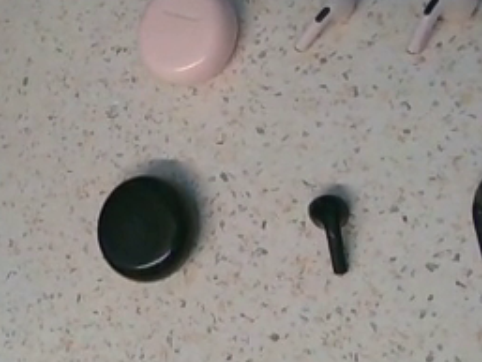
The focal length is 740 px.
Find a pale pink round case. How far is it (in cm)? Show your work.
Location: (188, 25)
Edges: (139, 32), (237, 32)
Size in the image = 237 − 139 = 98 px
Physical size ≈ 4.7 cm
Distance = focal length × physical size / size in the image = 740 × 4.7 / 98 = 35.5 cm
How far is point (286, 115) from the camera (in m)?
0.32
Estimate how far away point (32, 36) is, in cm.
41.1
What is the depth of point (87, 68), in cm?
38.7
